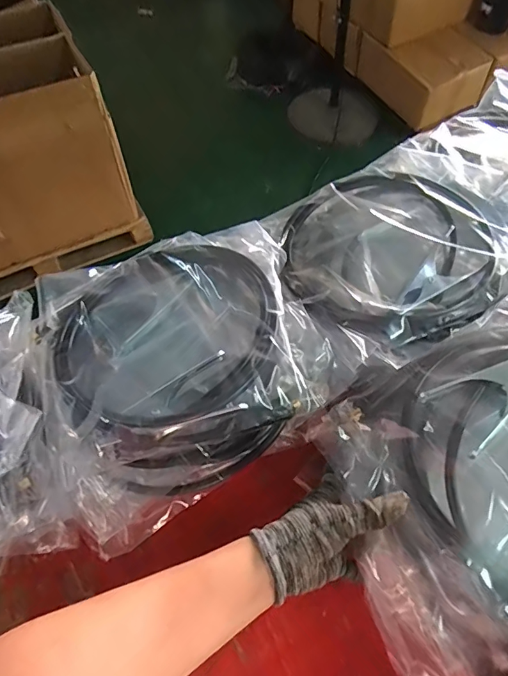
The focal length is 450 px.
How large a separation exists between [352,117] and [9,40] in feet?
3.82

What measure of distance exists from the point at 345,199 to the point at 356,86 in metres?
1.40

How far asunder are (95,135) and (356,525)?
1218 millimetres

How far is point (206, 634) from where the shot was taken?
1.036ft

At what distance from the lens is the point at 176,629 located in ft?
1.00

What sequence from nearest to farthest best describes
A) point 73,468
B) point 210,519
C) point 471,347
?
point 73,468 → point 471,347 → point 210,519

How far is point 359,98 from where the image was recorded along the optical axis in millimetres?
1712

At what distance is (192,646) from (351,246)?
410mm

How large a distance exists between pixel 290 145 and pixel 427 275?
4.922 feet

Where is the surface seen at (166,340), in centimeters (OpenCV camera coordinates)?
(-9.3, 0.3, 48.3)

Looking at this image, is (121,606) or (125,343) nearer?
(121,606)

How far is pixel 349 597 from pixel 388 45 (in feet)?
5.74

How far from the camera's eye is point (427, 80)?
1.62m

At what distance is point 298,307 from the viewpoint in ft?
1.57

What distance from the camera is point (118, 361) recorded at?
1.466 feet

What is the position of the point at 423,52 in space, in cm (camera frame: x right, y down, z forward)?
(60.6, -101.9, 161.5)

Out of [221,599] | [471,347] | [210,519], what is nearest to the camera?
[221,599]

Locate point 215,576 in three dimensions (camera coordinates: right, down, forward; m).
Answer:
(-0.027, 0.172, 0.327)

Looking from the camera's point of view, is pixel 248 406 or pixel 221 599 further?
pixel 248 406

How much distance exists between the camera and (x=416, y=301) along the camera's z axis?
468 mm

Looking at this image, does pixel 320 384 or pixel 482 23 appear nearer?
pixel 320 384

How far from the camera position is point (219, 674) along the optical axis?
1.321ft

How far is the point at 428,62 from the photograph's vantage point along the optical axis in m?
1.62
